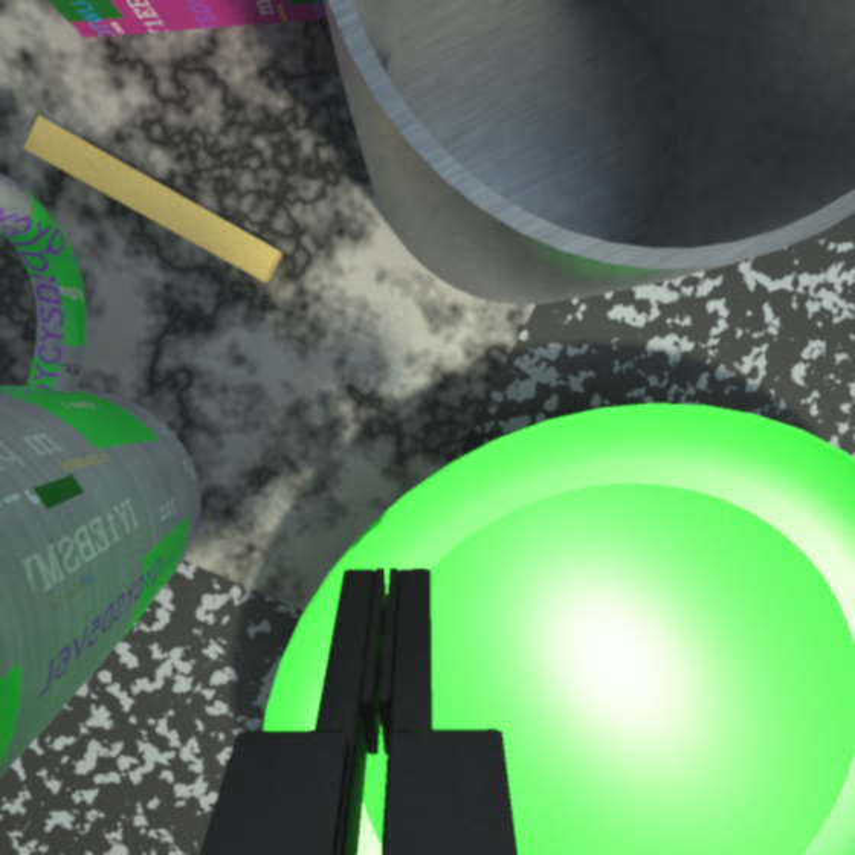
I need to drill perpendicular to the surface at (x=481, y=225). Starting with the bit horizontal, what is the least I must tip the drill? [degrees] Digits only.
1

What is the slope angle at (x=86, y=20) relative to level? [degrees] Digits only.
90

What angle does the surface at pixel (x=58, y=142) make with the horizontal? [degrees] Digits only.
0

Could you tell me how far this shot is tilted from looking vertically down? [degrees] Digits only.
8

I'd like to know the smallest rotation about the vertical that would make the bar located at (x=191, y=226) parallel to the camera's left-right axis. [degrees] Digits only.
29

